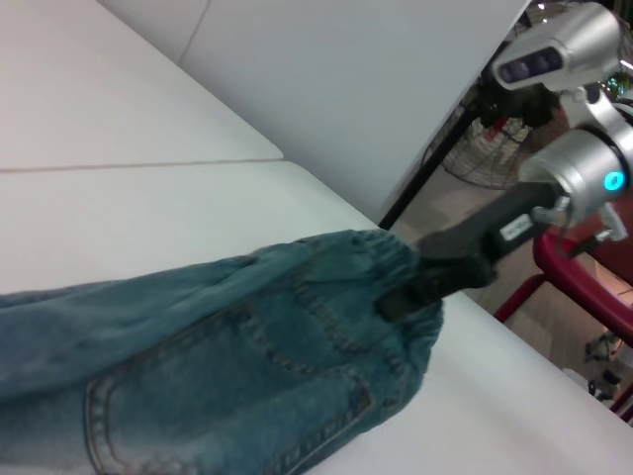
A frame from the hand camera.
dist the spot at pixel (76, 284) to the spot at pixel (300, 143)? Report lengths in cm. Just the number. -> 57.0
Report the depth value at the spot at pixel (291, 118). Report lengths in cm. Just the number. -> 90.7
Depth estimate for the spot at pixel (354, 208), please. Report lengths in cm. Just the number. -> 90.4
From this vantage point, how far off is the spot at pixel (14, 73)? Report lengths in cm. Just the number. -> 58.9
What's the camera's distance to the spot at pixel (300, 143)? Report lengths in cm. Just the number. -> 91.1
